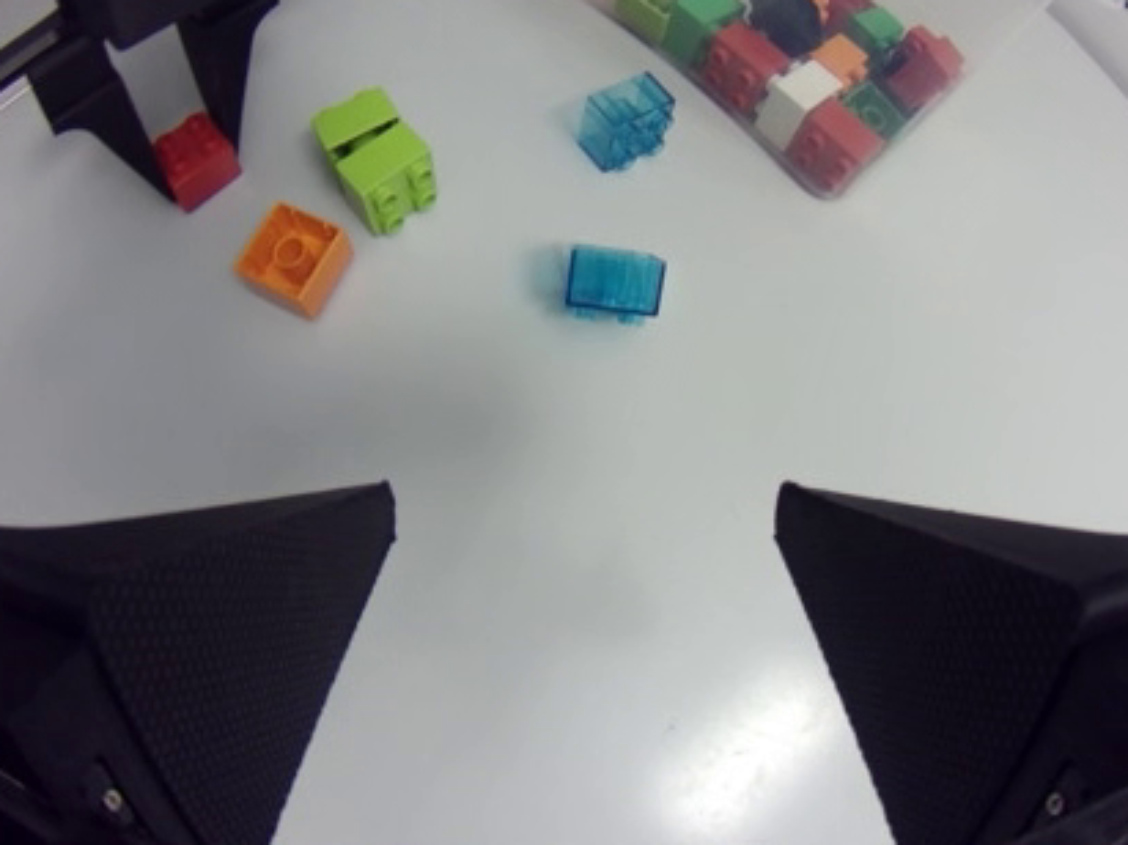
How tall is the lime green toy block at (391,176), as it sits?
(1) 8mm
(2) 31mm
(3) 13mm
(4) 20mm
(2)
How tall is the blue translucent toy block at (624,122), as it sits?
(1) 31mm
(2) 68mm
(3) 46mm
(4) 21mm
(1)
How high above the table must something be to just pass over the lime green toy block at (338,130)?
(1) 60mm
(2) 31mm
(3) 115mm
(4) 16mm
(2)
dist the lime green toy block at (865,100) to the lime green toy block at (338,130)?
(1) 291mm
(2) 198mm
(2)
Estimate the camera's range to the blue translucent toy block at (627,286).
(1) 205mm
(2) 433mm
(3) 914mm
(1)
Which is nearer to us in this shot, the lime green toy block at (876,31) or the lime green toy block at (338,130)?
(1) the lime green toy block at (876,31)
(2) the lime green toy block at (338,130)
(1)
